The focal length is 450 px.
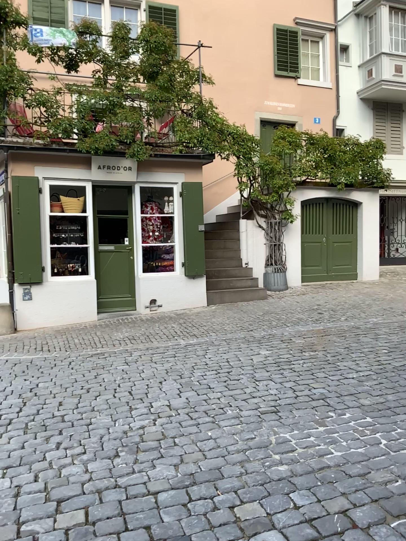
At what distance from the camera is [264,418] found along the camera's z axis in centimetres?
333

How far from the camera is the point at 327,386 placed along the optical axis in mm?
3965

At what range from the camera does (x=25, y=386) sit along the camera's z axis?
425 centimetres

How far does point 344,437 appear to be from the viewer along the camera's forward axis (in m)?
2.97

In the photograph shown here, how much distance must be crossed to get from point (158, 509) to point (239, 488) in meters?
0.45

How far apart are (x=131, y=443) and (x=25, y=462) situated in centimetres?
66

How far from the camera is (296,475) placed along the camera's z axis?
2543mm

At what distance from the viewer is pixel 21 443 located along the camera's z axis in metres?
3.08

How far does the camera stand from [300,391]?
12.7ft

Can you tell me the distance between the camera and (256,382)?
13.6 feet

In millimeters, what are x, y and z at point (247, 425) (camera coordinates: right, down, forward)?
(313, 1121, 3227)

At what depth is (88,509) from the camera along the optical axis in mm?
2320

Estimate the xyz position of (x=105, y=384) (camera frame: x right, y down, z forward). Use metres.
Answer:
(-0.93, 1.09, 4.24)

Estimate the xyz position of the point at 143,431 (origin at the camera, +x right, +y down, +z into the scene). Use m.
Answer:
(-0.43, 1.15, 3.19)

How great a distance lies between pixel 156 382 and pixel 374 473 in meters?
2.23
